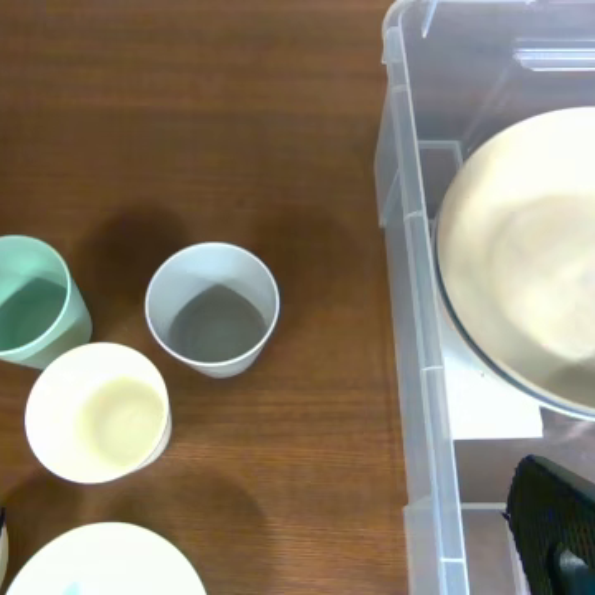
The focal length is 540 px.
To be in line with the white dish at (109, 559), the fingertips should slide 9.3 cm left.
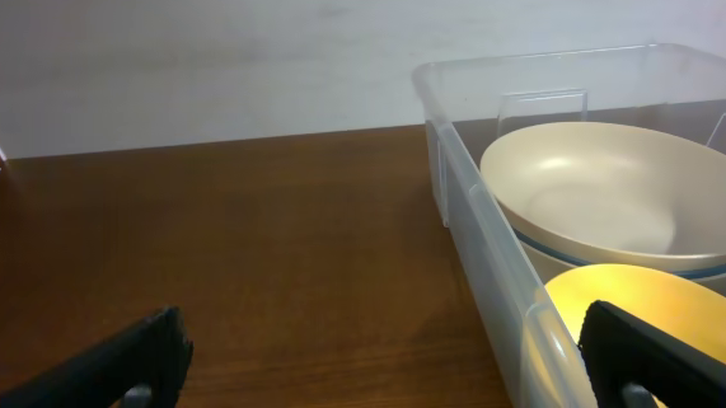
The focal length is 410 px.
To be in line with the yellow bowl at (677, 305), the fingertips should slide 16.4 cm right.
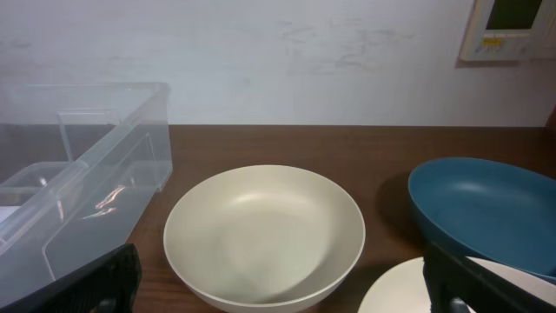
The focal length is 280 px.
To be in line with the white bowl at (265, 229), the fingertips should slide 1.4 cm left.
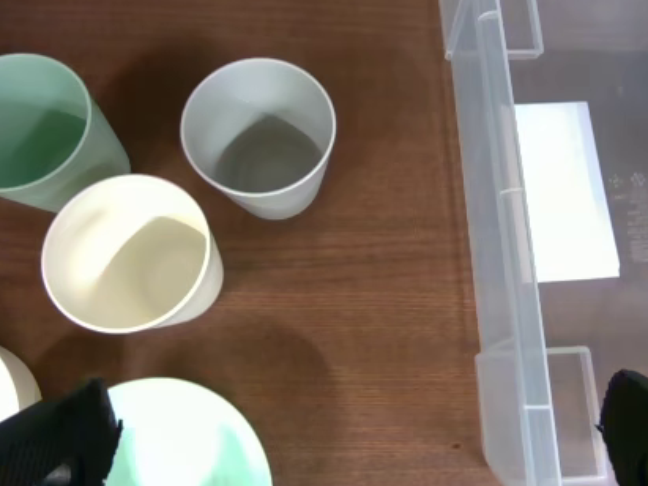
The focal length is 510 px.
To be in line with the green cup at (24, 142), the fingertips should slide 20.5 cm left.
